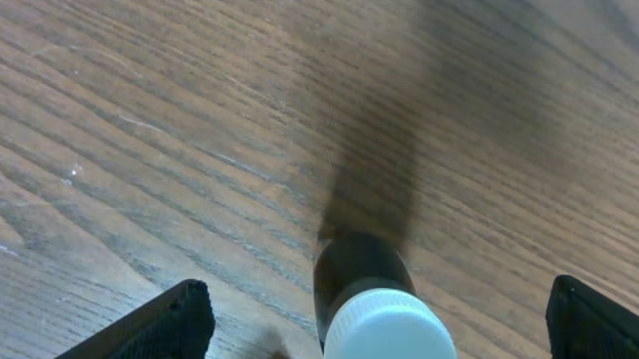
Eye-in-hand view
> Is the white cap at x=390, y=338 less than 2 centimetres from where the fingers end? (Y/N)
Y
